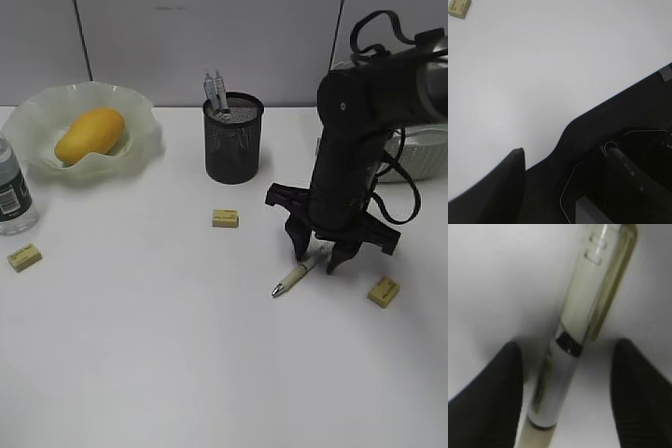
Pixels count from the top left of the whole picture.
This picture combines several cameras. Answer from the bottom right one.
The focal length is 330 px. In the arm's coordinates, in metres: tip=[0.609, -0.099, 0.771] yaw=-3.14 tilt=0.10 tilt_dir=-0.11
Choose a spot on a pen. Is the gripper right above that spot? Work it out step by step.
Pen: at (571, 350)
Where the gripper would land: (568, 366)
Gap right in the picture ≈ 0.002 m
Gap up in the picture ≈ 0.013 m
Picture right, in the arm's axes = (cos(yaw), sin(yaw)) = (cos(-3.14), sin(-3.14)) = (-1.000, -0.002)
Picture up, in the arm's axes = (-sin(yaw), cos(yaw)) = (0.002, -1.000)
Move = gap right × picture right + gap up × picture up = 0.002 × (-1.000, -0.002) + 0.013 × (0.002, -1.000) = (-0.002, -0.013) m
Goal = tip + move = (0.609, -0.099) + (-0.002, -0.013) = (0.607, -0.112) m
Length of the move = √((-0.002)² + (-0.013)²) = 0.013 m
Lined up (within 0.02 m)? 0.013 < 0.02, so yes
